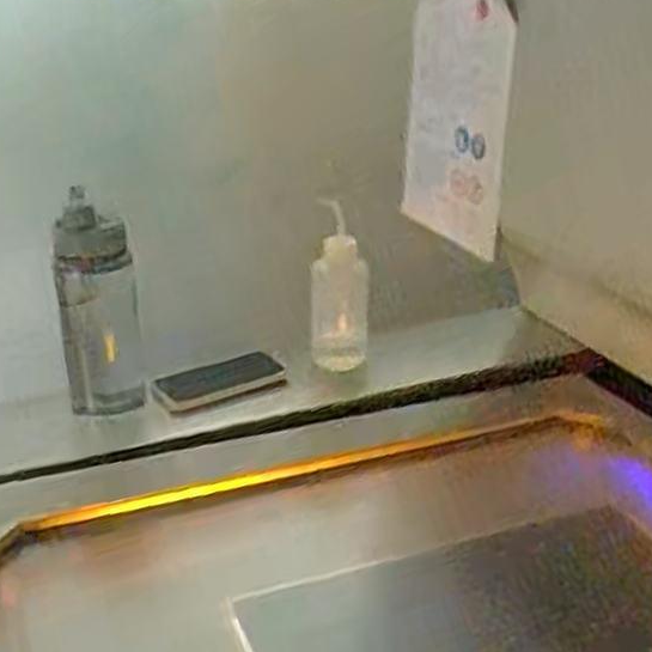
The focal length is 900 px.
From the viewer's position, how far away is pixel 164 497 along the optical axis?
0.945m

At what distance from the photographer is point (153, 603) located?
917 millimetres

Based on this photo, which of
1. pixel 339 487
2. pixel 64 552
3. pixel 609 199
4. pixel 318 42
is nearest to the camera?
pixel 64 552

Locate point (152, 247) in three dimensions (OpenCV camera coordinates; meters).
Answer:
(-0.302, -0.137, 1.584)

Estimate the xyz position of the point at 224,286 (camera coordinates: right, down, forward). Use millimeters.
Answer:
(-184, -71, 1642)

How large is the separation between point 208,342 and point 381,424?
24.65 inches

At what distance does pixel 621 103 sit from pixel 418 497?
1.719 feet

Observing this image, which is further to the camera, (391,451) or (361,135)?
(361,135)

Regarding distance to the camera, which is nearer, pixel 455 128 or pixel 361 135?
pixel 455 128

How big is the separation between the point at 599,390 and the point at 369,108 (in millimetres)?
563

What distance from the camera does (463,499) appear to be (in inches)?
41.36

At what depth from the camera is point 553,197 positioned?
1216 mm

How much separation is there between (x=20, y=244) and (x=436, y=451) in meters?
0.877

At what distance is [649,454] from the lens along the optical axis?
3.705 ft

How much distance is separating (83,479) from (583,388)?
0.662 meters

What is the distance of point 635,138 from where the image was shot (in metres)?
1.125

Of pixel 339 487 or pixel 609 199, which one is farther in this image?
pixel 609 199

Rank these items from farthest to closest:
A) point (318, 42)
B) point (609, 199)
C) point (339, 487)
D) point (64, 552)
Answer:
point (318, 42) > point (609, 199) > point (339, 487) > point (64, 552)

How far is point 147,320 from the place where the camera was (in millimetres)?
1612

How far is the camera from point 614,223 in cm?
120.7

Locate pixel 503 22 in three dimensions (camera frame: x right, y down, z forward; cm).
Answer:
(19.3, -33.1, 100.9)

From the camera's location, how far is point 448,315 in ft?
4.534

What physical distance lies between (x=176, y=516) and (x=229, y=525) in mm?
60
